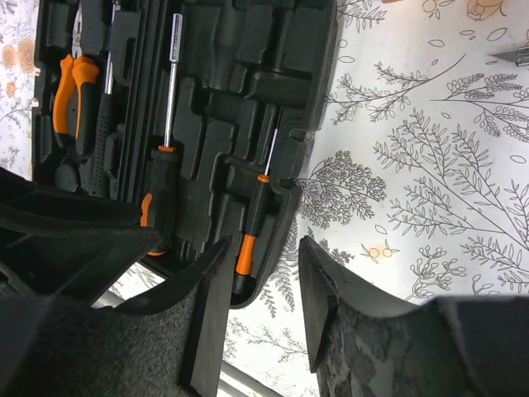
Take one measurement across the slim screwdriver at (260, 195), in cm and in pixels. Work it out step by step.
Actual size ≈ 14.0 cm
Endpoints: (237, 292), (281, 110)
Size in pixels = √((281 - 237)² + (292 - 110)²) = 187 px
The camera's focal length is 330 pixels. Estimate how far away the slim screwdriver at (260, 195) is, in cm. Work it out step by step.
Distance = focal length × actual size / size in pixels = 330 × 14.0 / 187 = 24.7 cm
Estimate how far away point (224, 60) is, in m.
0.24
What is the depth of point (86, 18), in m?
0.29
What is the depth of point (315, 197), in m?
0.24
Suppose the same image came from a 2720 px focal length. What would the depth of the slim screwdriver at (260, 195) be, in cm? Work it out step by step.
Distance = focal length × actual size / size in pixels = 2720 × 14.0 / 187 = 203.6 cm
